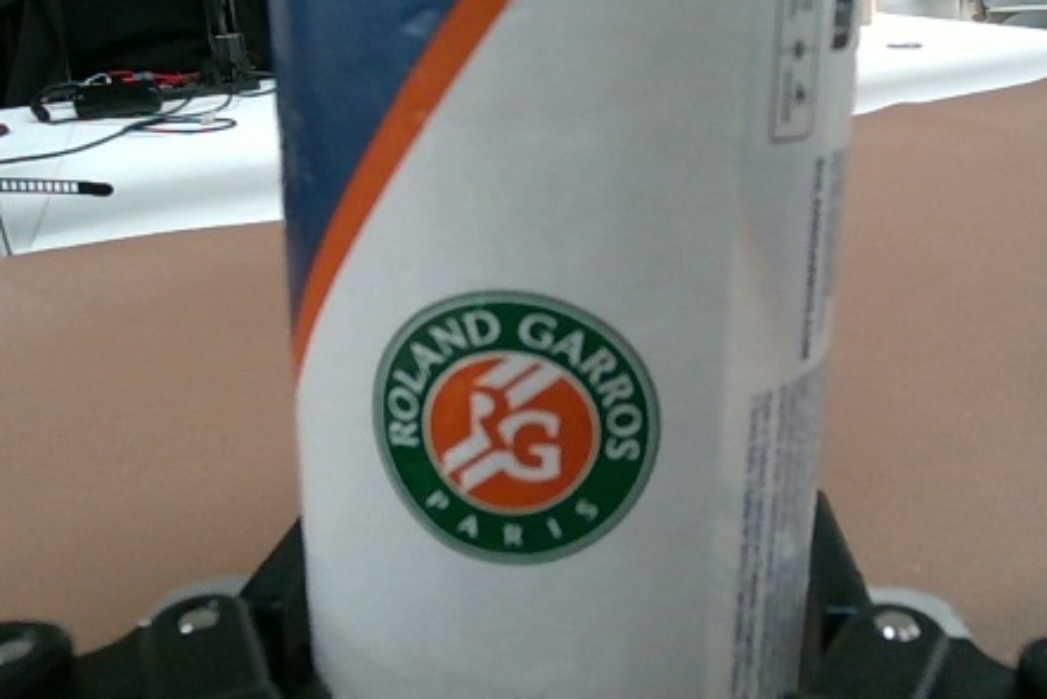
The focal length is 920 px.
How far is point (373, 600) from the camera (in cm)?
10.3
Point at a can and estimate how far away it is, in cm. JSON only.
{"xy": [581, 129], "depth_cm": 8.3}
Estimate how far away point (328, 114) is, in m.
0.09
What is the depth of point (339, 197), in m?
0.09
